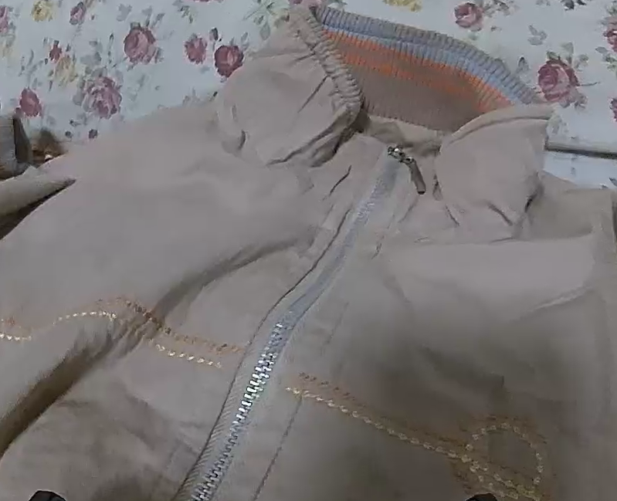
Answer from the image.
Measured in 3D, the distance from the zipper located at column 222, row 449 to the jacket located at column 252, row 372 is 2.8 centimetres.
In this photo, of the jacket located at column 252, row 372 and the point at column 440, row 187, the one closer to the camera is the jacket located at column 252, row 372.
The estimated depth of the zipper located at column 222, row 449 from the camera is 13.3 centimetres.
The z-distance from the camera to the point at column 167, row 489 is 12.2 centimetres.
Straight-line distance, the point at column 167, row 489 to the point at column 184, row 377: 3.9 centimetres.
The actual distance between the point at column 440, row 187 and the point at column 333, row 486 is close to 15.6 centimetres.
The point at column 333, row 486 lies at roughly 12.5 centimetres from the camera.
Looking through the camera, the point at column 119, row 422 is about 13.7 centimetres away.
